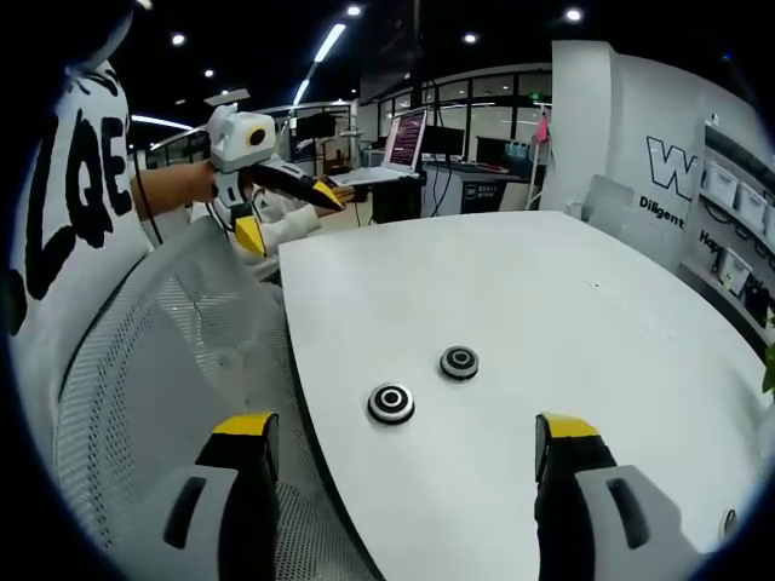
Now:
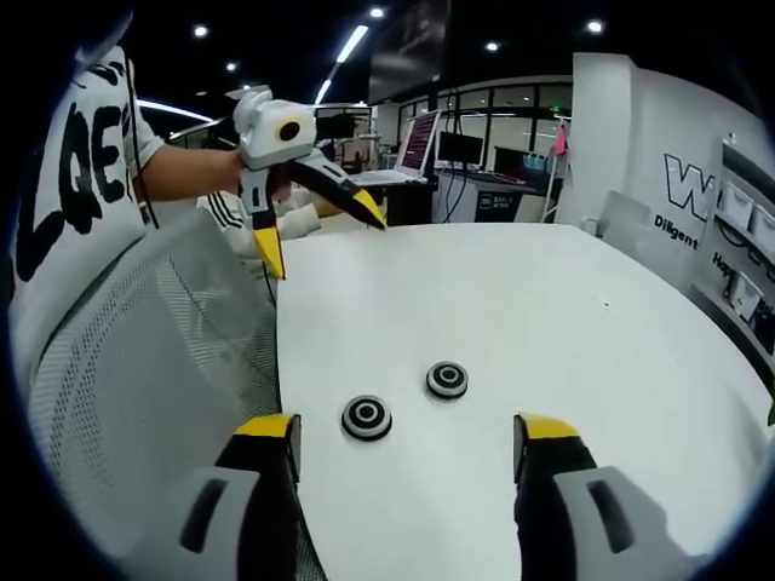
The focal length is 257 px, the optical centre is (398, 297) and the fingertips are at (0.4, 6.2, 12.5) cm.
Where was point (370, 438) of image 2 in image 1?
[396, 422]
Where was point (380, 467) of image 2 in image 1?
[407, 451]
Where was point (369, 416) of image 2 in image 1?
[394, 402]
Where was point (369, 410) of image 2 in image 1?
[394, 396]
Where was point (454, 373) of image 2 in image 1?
[466, 356]
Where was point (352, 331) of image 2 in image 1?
[363, 324]
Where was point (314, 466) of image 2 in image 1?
[346, 452]
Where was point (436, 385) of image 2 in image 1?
[450, 367]
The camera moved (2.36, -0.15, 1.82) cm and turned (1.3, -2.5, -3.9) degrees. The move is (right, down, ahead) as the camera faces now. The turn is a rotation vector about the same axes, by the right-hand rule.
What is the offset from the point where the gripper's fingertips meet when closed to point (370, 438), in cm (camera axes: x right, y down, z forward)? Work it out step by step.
Same point in image 1: (396, 422)
Lens distortion: too large to triangulate
Depth ≈ 19.7 cm
Right of the camera ≈ -2.4 cm
Down from the camera ≈ 12.3 cm
From the fingertips = (right, down, depth) - fingertips = (-2.4, 12.3, 19.7) - (0.4, 6.2, 12.5) = (-2.8, 6.1, 7.2) cm
If I closed now, would that point be between the fingertips? no
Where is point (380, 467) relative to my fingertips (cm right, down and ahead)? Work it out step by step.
Same point in image 1: (407, 451)
Lens distortion: too large to triangulate
Depth ≈ 18.0 cm
Right of the camera ≈ -1.5 cm
Down from the camera ≈ 14.3 cm
From the fingertips = (right, down, depth) - fingertips = (-1.5, 14.3, 18.0) - (0.4, 6.2, 12.5) = (-1.9, 8.1, 5.5) cm
If I closed now, would that point be between the fingertips? no
